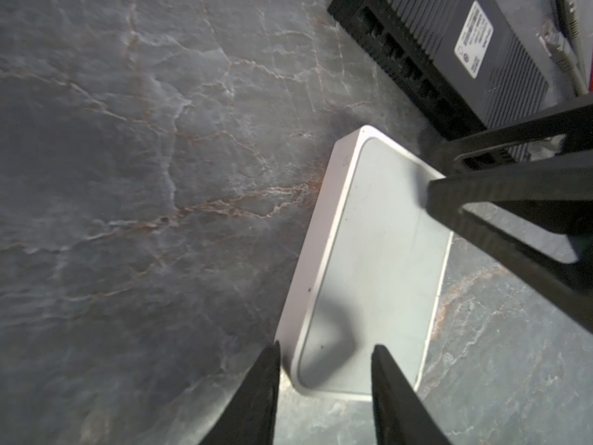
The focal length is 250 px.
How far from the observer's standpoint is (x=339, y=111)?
12.3cm

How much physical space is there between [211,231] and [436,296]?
0.350ft

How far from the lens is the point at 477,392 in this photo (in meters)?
0.17

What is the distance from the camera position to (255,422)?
67mm

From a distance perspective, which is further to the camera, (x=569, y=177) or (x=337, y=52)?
(x=337, y=52)

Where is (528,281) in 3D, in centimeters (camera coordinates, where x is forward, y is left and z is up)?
(9.1, -9.2, -2.2)

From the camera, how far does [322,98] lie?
0.394 feet

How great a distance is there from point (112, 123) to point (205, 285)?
0.06 metres

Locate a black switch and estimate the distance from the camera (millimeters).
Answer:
(500, 65), 132 millimeters

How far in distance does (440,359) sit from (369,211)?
115 mm

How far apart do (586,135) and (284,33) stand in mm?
143

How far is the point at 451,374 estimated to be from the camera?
15.5 cm

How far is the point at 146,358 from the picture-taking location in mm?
96

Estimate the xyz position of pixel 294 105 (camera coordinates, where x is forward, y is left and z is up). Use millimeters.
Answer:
(115, 1, 50)

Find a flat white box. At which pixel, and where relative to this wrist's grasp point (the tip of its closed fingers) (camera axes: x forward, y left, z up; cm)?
(376, 262), offset (1.0, -2.6, 3.4)

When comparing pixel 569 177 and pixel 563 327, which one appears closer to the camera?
pixel 569 177

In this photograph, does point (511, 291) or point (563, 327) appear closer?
point (511, 291)

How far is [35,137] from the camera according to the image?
3.35 inches

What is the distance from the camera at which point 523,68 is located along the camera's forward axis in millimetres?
139
